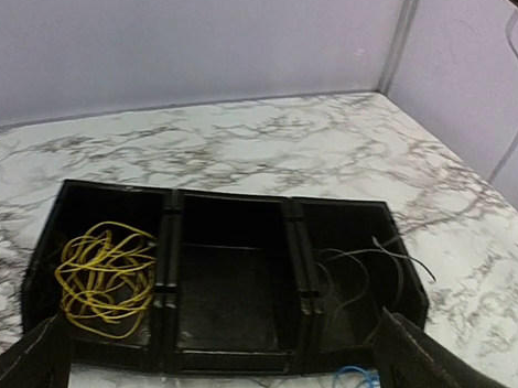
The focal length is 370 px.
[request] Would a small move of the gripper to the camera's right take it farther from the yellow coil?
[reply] yes
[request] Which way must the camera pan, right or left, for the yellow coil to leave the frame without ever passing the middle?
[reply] right
